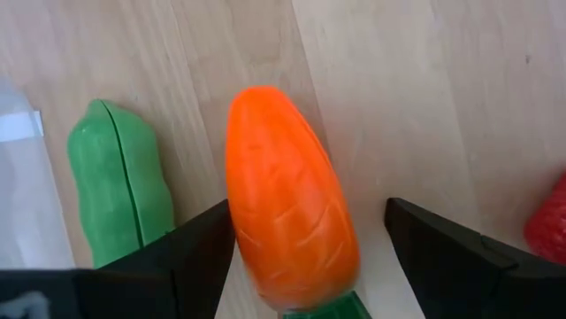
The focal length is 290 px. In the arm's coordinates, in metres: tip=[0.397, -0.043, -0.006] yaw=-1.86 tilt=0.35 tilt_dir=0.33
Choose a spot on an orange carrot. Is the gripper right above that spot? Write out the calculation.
Orange carrot: pixel (287, 204)
Spot straight below the gripper: (312, 209)
Offset right in the image ≈ -0.004 m
Offset up in the image ≈ 0.008 m
Image right, in the arm's axes = (cos(yaw), sin(yaw)) = (cos(-1.86), sin(-1.86)) = (-0.285, -0.958)
Image up, in the arm's axes = (-sin(yaw), cos(yaw)) = (0.958, -0.285)
Move = offset right · image right + offset up · image up = -0.004 · (-0.285, -0.958) + 0.008 · (0.958, -0.285) = (0.009, 0.002) m
Goal = tip + move = (0.397, -0.043) + (0.009, 0.002) = (0.406, -0.041) m
Length of the move = √(0.009² + 0.002²) = 0.009 m
Lined up (within 0.02 m)? 0.009 < 0.02, so yes
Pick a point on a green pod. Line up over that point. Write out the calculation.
Green pod: pixel (119, 181)
Spot straight below the gripper: (312, 209)
Offset right in the image ≈ -0.062 m
Offset up in the image ≈ 0.012 m
Image right, in the arm's axes = (cos(yaw), sin(yaw)) = (cos(-1.86), sin(-1.86)) = (-0.285, -0.958)
Image up, in the arm's axes = (-sin(yaw), cos(yaw)) = (0.958, -0.285)
Move = offset right · image right + offset up · image up = -0.062 · (-0.285, -0.958) + 0.012 · (0.958, -0.285) = (0.029, 0.056) m
Goal = tip + move = (0.397, -0.043) + (0.029, 0.056) = (0.426, 0.013) m
Length of the move = √(0.029² + 0.056²) = 0.063 m
Lined up before moving (within 0.02 m)? 0.063 ≥ 0.02, so no
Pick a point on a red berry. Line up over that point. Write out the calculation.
Red berry: pixel (548, 222)
Spot straight below the gripper: (312, 209)
Offset right in the image ≈ 0.075 m
Offset up in the image ≈ 0.001 m
Image right, in the arm's axes = (cos(yaw), sin(yaw)) = (cos(-1.86), sin(-1.86)) = (-0.285, -0.958)
Image up, in the arm's axes = (-sin(yaw), cos(yaw)) = (0.958, -0.285)
Move = offset right · image right + offset up · image up = 0.075 · (-0.285, -0.958) + 0.001 · (0.958, -0.285) = (-0.020, -0.072) m
Goal = tip + move = (0.397, -0.043) + (-0.020, -0.072) = (0.377, -0.115) m
Length of the move = √((-0.020)² + (-0.072)²) = 0.075 m
Lined up before moving (within 0.02 m)? 0.075 ≥ 0.02, so no
